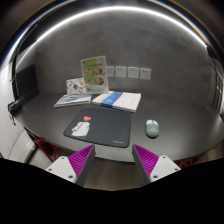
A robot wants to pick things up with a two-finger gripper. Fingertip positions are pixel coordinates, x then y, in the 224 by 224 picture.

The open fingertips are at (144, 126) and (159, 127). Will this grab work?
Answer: Yes

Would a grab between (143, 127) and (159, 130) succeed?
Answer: Yes

